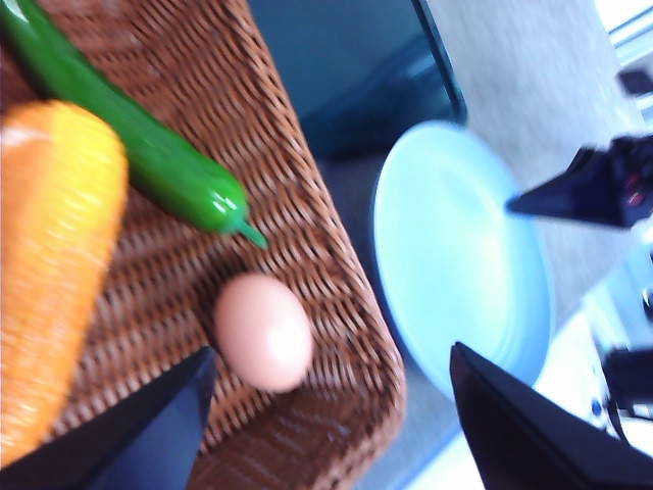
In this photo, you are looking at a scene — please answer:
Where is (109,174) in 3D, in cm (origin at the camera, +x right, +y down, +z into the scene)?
(-9.1, -2.8, 18.4)

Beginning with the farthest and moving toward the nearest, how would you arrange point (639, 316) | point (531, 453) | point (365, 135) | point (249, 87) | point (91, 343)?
1. point (639, 316)
2. point (365, 135)
3. point (249, 87)
4. point (91, 343)
5. point (531, 453)

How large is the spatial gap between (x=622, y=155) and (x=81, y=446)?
364 mm

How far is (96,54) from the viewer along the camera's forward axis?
0.788 feet

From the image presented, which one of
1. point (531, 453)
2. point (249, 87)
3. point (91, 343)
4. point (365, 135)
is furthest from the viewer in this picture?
point (365, 135)

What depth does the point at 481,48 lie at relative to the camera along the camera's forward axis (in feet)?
1.711

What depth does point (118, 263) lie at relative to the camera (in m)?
0.218

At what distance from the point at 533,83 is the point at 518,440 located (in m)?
0.588

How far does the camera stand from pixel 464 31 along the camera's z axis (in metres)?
0.507

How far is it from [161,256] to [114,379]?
60 mm

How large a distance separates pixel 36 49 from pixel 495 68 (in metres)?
0.468

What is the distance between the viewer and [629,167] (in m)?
0.325

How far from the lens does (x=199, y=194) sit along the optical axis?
8.43 inches

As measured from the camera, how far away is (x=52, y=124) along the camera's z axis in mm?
173

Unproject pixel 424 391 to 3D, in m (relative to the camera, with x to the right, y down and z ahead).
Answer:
(0.061, 0.105, 0.332)

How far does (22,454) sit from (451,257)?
0.316 m

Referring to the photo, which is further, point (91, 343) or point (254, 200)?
point (254, 200)

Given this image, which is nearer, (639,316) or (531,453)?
(531,453)

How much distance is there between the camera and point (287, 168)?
23.6cm

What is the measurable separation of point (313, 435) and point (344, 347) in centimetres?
4.5

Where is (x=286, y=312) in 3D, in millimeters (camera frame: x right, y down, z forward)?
(-25, 32, 219)

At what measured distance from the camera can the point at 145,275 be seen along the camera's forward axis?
0.224 m

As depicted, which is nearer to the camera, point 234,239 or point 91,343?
point 91,343
